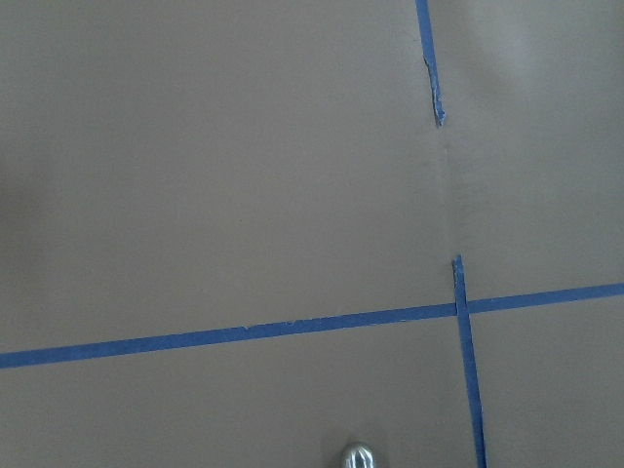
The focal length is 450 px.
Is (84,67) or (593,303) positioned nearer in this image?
(84,67)

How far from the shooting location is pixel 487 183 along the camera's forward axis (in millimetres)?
368

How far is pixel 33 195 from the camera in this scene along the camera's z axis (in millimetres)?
317

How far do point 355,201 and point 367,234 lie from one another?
0.027m

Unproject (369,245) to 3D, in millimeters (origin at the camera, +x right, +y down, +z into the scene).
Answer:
(43, 7, 349)

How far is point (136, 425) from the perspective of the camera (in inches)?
12.20

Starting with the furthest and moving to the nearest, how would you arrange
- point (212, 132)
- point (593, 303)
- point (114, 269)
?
1. point (593, 303)
2. point (212, 132)
3. point (114, 269)

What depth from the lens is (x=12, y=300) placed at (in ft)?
1.009

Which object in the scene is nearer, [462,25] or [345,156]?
[345,156]

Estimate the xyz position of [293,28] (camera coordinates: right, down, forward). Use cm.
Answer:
(-1.5, -16.5, 36.0)

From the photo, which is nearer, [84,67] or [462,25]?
[84,67]

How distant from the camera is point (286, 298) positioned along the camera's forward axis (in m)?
0.335

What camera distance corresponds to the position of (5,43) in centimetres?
32.7

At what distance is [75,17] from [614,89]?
0.447 m

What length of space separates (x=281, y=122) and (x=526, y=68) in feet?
0.709

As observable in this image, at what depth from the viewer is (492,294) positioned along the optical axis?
358 mm

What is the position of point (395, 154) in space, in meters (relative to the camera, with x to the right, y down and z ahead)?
(0.066, -0.065, 0.360)

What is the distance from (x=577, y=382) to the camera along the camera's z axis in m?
0.360

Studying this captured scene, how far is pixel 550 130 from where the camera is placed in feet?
1.254

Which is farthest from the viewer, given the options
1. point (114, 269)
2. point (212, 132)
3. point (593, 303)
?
point (593, 303)

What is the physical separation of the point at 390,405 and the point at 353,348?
50 millimetres

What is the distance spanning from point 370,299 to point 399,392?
0.072 meters

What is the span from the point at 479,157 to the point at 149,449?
0.330 m
